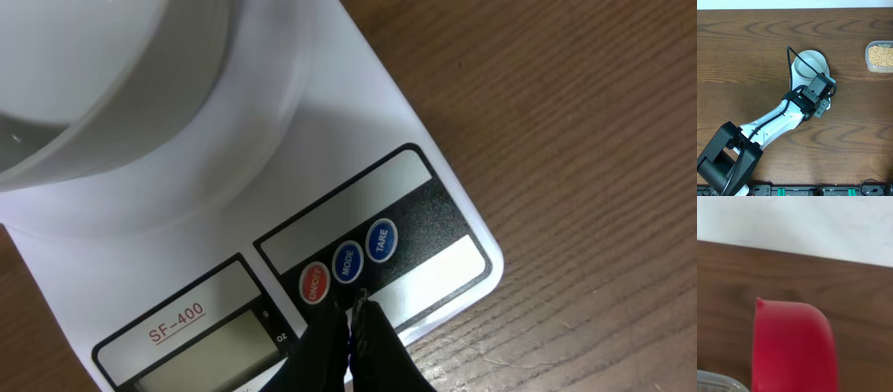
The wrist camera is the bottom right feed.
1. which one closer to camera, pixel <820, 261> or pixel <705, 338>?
pixel <705, 338>
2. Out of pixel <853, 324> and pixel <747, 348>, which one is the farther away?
pixel <853, 324>
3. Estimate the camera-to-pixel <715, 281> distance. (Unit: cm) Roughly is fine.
46cm
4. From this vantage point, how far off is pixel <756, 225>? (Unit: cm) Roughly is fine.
49cm
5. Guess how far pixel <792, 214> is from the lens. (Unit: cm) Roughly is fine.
48cm
